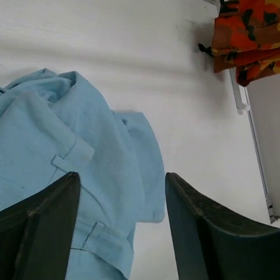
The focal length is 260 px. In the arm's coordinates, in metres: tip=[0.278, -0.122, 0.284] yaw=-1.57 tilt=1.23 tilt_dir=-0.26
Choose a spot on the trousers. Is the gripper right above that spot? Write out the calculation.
Trousers: pixel (120, 179)
Going straight down, the gripper lands at: (14, 199)
Gap right in the picture ≈ 0.144 m
Gap up in the picture ≈ 0.034 m
Picture right, in the arm's axes = (cos(yaw), sin(yaw)) = (cos(-1.57), sin(-1.57)) = (0.001, -1.000)
Picture up, in the arm's axes = (-sin(yaw), cos(yaw)) = (1.000, 0.001)
Move = gap right × picture right + gap up × picture up = 0.144 × (0.001, -1.000) + 0.034 × (1.000, 0.001) = (0.034, -0.144) m
Goal = tip + move = (0.278, -0.122) + (0.034, -0.144) = (0.312, -0.266) m
Length of the move = √(0.034² + (-0.144)²) = 0.148 m
Lined up (within 0.02 m)? 0.148 ≥ 0.02, so no
